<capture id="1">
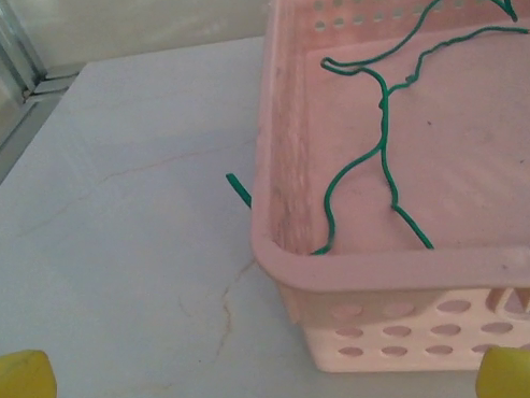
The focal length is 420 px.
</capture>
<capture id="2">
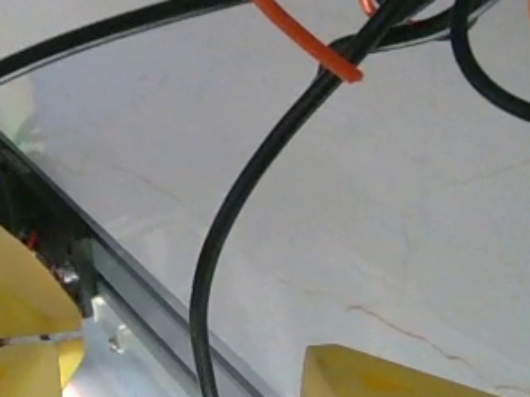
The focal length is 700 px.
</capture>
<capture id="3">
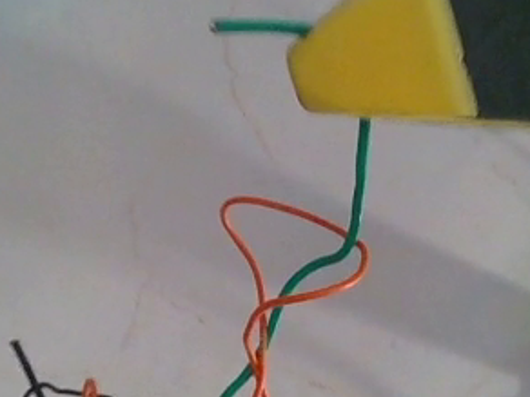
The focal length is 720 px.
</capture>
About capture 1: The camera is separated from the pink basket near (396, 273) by 10 cm.
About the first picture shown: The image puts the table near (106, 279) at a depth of 22 cm.
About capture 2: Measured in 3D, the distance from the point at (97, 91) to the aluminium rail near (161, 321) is 12 cm.
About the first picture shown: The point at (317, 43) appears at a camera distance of 34 cm.
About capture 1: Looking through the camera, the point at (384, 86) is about 29 cm away.
